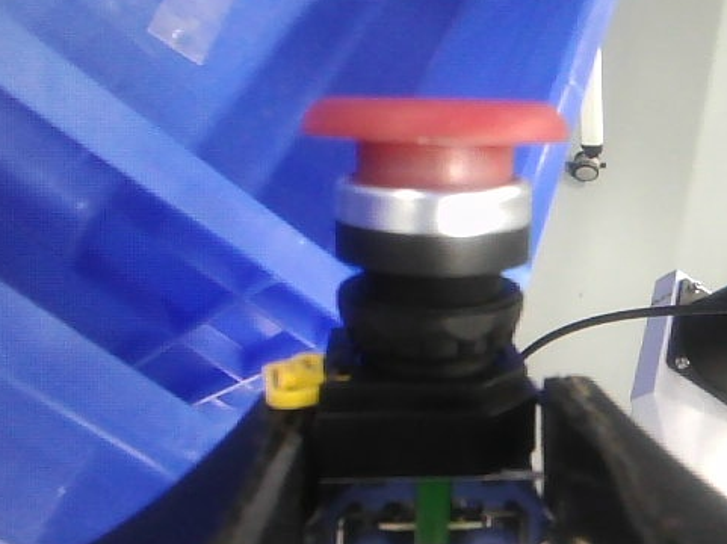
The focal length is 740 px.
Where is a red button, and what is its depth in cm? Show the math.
Pixel: (434, 118)
Edge pixels: (435, 98), (435, 189)
Span in the image = 189 - 98 = 91 px
Real span ~ 1.2 cm
Depth = focal length * real span / span in the image = 740 * 1.2 / 91 = 9.8 cm
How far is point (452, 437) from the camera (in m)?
0.11
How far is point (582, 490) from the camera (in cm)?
9.6
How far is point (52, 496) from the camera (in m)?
0.26
